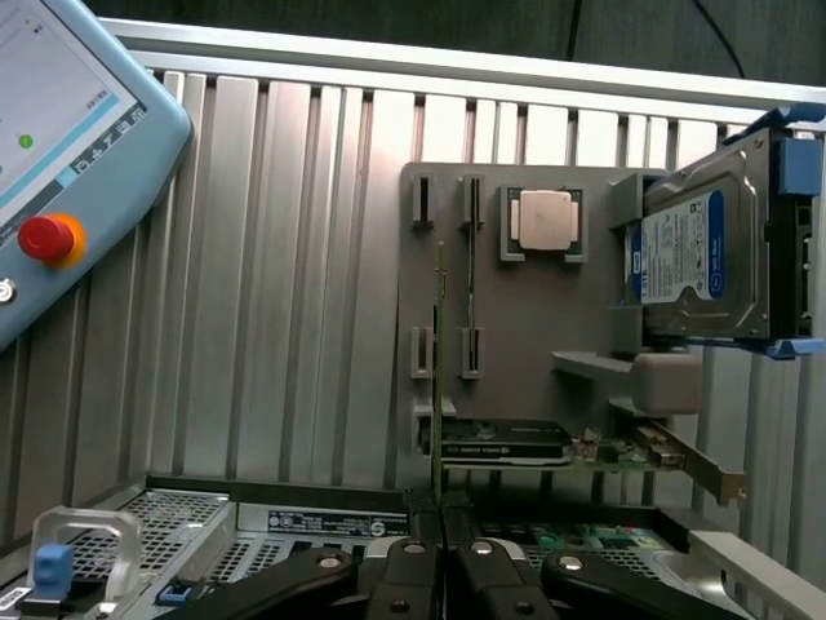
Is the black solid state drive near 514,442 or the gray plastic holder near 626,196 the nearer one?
The black solid state drive
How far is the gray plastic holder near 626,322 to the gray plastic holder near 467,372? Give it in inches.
4.7 inches
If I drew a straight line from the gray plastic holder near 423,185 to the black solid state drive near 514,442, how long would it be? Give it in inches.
7.4 inches
